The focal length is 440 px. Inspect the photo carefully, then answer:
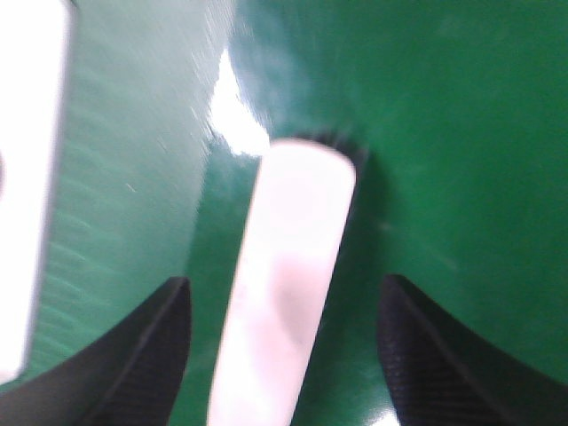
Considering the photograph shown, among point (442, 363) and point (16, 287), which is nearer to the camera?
point (442, 363)

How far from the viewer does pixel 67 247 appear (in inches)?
10.29

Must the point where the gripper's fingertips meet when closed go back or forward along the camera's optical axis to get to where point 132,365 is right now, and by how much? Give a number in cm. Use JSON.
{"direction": "back", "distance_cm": 4.3}

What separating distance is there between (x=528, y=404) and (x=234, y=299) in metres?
0.15

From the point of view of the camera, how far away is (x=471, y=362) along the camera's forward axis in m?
0.08

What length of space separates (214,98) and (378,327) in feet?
0.53

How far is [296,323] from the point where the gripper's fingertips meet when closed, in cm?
7.4

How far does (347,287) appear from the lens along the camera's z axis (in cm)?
23.9

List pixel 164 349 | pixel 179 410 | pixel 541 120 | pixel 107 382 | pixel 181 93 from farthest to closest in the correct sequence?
1. pixel 179 410
2. pixel 181 93
3. pixel 541 120
4. pixel 164 349
5. pixel 107 382

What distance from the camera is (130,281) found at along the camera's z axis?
0.844 ft

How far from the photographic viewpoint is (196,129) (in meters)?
0.24

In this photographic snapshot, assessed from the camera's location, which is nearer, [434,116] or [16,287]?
[434,116]

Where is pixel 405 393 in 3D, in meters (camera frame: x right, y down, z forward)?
(0.027, 0.044, 0.099)

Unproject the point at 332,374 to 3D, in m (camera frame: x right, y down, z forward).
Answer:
(0.027, 0.098, 0.246)

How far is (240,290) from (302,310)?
2.9 centimetres

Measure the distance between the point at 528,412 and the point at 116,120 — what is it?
0.24 m

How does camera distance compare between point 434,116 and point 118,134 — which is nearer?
point 434,116

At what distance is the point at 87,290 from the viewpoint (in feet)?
0.86

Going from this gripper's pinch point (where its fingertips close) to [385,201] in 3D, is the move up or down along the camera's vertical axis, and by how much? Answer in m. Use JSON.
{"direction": "up", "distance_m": 0.028}

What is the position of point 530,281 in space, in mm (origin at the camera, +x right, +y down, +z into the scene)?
(123, 42, 223)

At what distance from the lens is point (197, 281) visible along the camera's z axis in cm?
25.1

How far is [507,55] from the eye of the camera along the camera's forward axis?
0.21m

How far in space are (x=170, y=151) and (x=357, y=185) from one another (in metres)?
0.10

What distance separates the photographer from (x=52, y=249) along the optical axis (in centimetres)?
26.3

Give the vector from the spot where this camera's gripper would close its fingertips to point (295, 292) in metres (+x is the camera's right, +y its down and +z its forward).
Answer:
(0.005, 0.011, 0.068)

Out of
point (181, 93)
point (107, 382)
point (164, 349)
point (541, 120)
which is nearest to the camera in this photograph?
point (107, 382)
